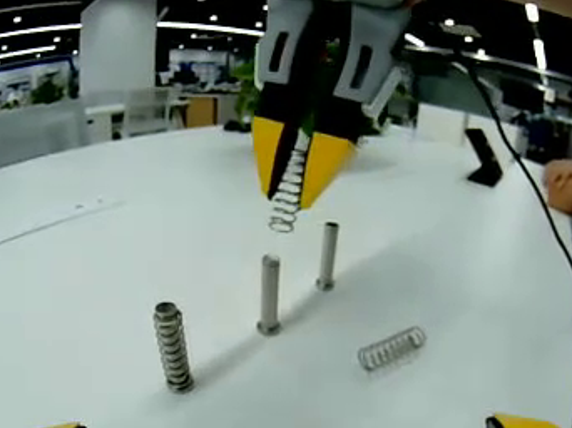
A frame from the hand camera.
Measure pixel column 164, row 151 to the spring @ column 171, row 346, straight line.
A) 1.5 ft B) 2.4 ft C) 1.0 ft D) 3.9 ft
B
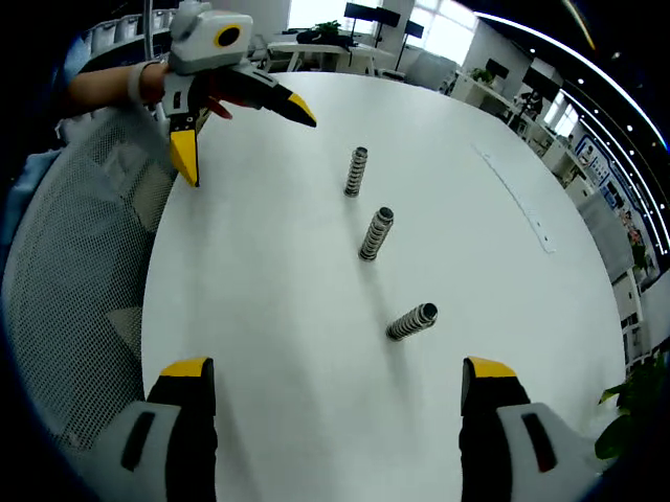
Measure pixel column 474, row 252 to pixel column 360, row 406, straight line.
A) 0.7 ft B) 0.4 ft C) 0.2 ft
A
